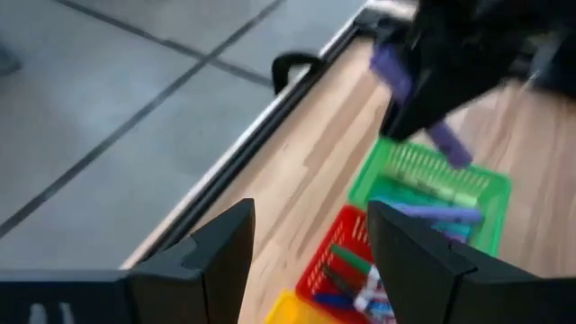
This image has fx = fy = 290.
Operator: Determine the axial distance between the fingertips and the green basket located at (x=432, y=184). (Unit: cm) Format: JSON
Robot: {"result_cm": 24.1}
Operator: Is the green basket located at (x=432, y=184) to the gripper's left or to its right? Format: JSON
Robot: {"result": "right"}
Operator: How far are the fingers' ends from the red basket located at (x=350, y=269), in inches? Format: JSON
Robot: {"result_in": 8.9}
